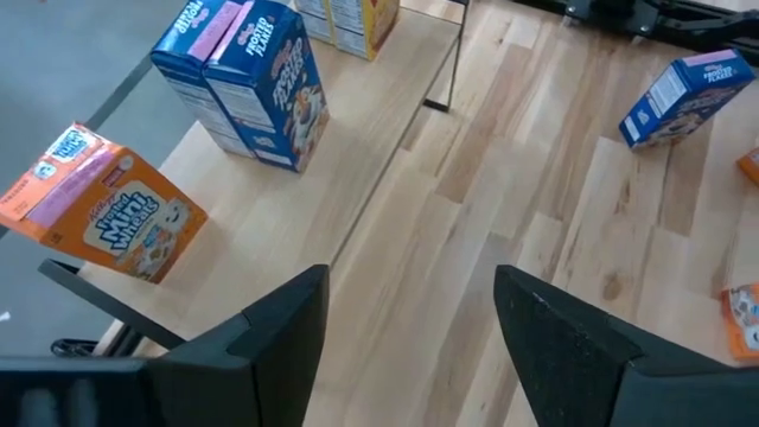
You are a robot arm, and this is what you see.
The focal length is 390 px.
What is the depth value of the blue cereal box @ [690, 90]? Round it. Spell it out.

Forty-one centimetres.

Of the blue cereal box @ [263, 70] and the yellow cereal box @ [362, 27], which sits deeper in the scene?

The yellow cereal box.

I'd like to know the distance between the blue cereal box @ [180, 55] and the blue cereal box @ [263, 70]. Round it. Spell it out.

Six centimetres.

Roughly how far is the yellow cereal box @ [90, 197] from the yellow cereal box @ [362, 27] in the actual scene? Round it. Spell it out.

Twenty-seven centimetres.

